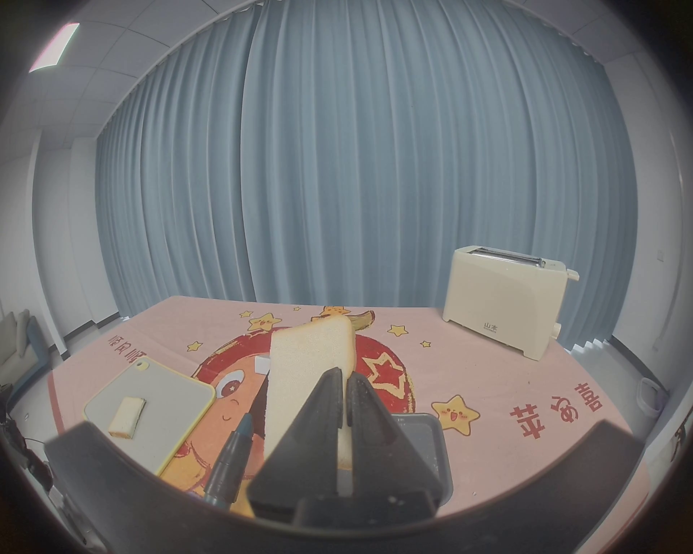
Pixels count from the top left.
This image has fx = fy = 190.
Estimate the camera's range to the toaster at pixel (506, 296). 26.2cm
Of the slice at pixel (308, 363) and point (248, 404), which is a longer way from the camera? Point (248, 404)
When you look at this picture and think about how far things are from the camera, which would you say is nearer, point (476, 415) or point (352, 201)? Point (476, 415)
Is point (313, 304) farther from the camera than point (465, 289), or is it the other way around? Point (313, 304)
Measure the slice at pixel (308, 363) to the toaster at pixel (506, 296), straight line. 34.2cm
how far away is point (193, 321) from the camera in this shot 41.6cm
